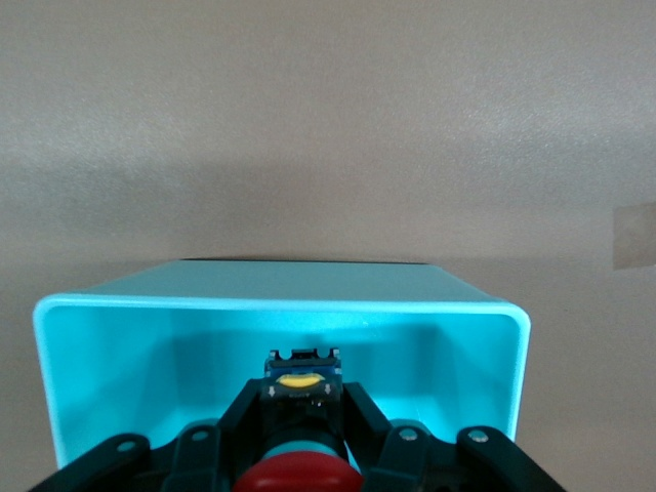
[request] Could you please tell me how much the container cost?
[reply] Sorry, the photo can't tell me that.
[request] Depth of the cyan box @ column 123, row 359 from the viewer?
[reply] 14.9 centimeters
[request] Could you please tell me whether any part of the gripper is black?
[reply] Yes, its arms are black.
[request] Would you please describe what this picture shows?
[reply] A black gripper with a red rounded part and a small yellow piece reaches toward an open light-blue bin on a plain greyish-beige surface.
